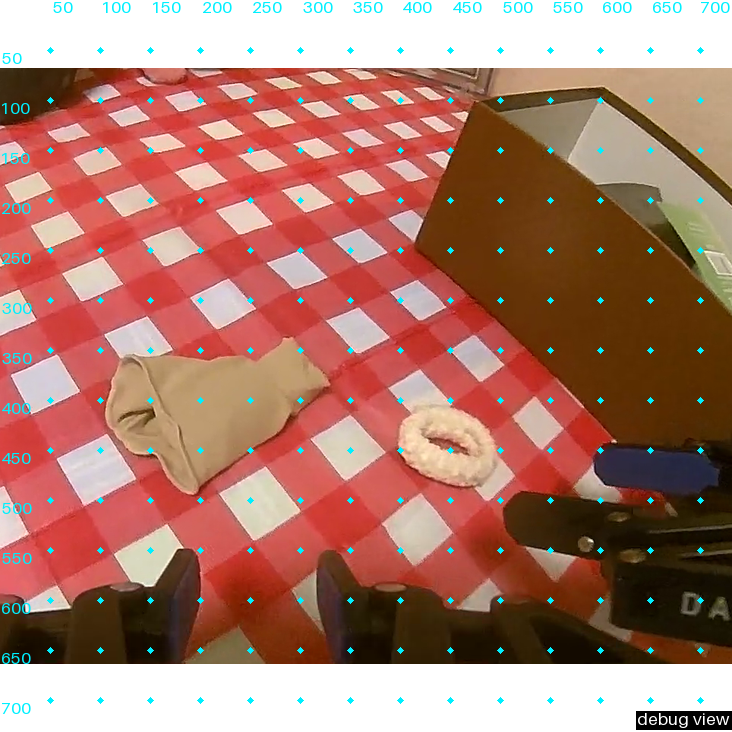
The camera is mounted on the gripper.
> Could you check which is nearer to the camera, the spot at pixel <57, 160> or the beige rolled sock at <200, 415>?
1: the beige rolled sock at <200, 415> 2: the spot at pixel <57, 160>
1: the beige rolled sock at <200, 415>
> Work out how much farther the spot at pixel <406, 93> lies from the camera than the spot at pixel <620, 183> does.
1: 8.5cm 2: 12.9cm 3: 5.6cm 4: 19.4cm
2: 12.9cm
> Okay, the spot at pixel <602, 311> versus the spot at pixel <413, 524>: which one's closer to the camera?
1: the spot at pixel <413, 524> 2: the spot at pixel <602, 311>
1: the spot at pixel <413, 524>
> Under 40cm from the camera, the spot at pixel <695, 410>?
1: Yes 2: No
1: Yes
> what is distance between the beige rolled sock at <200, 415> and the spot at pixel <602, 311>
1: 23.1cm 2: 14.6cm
1: 23.1cm
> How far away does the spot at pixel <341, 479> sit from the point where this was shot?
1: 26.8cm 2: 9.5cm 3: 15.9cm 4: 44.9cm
1: 26.8cm
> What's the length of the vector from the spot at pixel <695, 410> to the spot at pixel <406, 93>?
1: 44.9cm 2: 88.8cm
1: 44.9cm
